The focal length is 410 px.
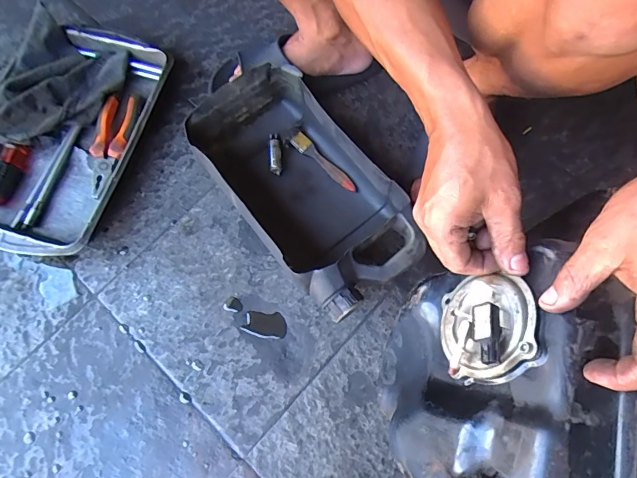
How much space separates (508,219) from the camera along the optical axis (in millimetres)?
296

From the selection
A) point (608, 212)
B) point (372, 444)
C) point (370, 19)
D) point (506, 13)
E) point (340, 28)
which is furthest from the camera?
point (340, 28)

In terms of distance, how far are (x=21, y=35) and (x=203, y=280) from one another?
54.1cm

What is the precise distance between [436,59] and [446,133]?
0.057 m

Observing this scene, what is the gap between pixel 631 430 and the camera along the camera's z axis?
9.52 inches

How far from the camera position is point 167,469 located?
50.2 centimetres

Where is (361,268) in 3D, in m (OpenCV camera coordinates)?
(0.053, 0.035, 0.488)

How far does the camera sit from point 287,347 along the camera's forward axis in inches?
21.23

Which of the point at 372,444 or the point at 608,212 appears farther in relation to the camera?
the point at 372,444

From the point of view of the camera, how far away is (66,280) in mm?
582

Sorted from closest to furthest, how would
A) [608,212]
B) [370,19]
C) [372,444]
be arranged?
1. [608,212]
2. [370,19]
3. [372,444]

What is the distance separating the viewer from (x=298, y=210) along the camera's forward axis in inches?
23.58

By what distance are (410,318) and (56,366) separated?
0.464 m

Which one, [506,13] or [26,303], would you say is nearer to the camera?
[506,13]

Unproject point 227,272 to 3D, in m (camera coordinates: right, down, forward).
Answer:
(-0.125, 0.047, 0.571)

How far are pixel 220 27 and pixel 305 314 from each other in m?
0.511

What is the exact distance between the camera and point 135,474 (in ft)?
1.645

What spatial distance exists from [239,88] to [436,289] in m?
0.373

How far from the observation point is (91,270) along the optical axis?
581mm

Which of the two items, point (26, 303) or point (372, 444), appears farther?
point (26, 303)

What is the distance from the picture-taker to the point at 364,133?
62.4 centimetres

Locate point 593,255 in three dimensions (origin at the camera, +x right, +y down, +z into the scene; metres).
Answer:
(0.175, 0.010, 0.250)

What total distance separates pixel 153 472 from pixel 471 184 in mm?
495
